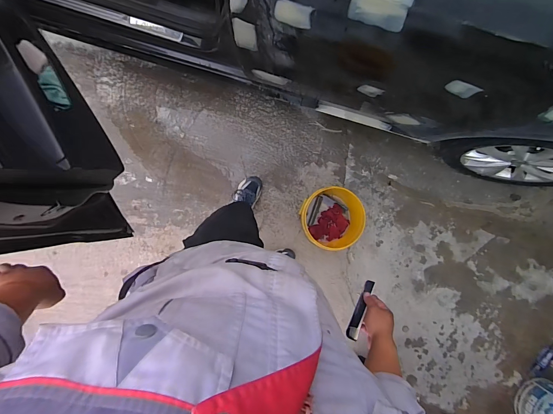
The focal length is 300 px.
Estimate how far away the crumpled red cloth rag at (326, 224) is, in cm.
138.6
